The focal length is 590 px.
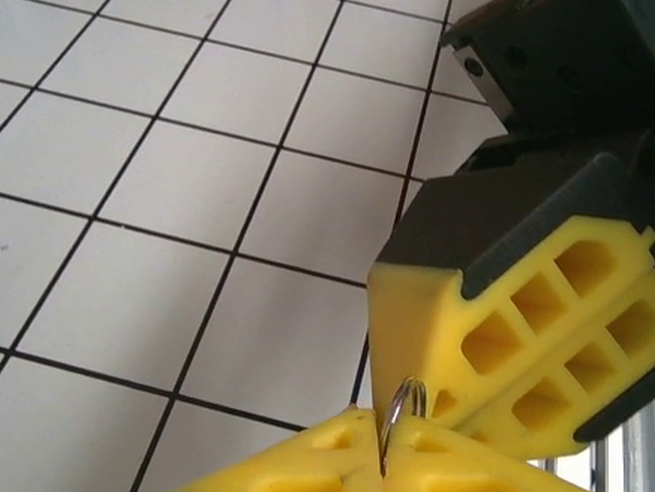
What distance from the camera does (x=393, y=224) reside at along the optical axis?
41.8 centimetres

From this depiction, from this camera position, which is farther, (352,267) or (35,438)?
(352,267)

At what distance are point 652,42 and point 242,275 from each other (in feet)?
1.03

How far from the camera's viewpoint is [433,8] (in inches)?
22.06

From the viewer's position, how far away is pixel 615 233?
10.6 cm

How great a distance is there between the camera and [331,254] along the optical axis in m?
0.40

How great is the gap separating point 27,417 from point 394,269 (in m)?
0.29

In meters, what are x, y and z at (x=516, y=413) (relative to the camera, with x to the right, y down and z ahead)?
(0.039, 0.035, 0.121)

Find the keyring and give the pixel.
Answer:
[403, 399]

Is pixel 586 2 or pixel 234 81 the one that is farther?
pixel 234 81

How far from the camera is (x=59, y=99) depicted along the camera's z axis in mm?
467

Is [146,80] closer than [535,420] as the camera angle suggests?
No

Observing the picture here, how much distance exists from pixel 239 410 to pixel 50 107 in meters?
0.28

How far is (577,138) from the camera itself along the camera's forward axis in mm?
125

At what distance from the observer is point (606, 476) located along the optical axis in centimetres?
32.9

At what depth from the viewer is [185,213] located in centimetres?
41.5

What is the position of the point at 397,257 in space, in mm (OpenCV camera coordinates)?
(15, 2, 128)

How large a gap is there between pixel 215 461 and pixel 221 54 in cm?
33.3
